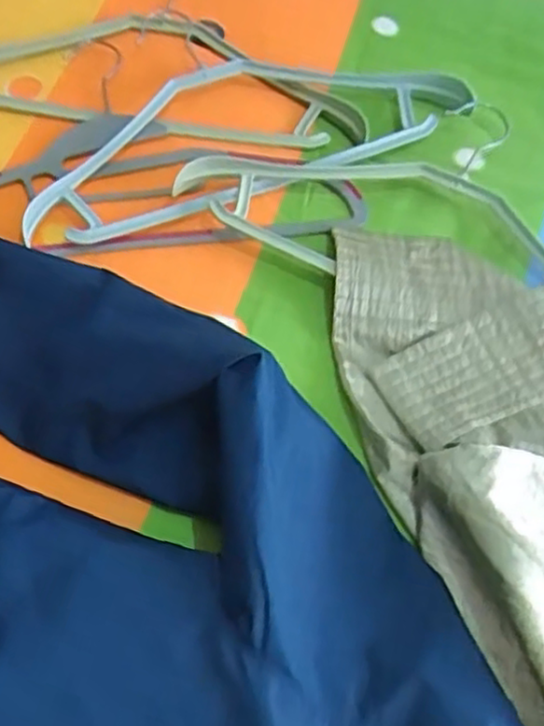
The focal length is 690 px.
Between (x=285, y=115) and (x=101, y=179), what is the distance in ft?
0.626

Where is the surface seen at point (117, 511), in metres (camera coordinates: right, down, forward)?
(-0.110, 0.105, 0.467)

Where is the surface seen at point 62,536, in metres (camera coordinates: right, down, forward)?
(-0.129, 0.107, 0.403)

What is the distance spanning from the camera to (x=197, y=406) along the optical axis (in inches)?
17.41

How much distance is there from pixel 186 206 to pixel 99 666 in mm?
369

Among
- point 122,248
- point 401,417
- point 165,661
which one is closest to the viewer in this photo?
point 165,661

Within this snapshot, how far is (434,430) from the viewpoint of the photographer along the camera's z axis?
0.510 meters

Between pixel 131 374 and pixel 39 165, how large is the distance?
0.246 metres

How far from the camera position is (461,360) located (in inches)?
21.36

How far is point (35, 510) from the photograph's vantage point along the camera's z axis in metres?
0.420

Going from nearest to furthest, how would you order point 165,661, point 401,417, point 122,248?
1. point 165,661
2. point 401,417
3. point 122,248

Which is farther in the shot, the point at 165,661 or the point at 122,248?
the point at 122,248

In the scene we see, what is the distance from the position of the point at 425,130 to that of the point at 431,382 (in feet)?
0.787

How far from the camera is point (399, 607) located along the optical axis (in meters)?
0.432

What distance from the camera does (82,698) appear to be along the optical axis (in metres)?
0.356

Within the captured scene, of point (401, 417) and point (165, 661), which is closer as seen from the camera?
point (165, 661)

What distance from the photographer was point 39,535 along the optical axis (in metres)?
0.402

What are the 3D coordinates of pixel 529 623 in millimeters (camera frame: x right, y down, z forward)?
(141, 149, 405)

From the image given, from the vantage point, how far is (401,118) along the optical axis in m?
0.691

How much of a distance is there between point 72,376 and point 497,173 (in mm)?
400

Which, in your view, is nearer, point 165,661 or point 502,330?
point 165,661

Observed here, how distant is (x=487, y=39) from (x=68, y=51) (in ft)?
1.272

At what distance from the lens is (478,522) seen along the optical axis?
0.442 meters
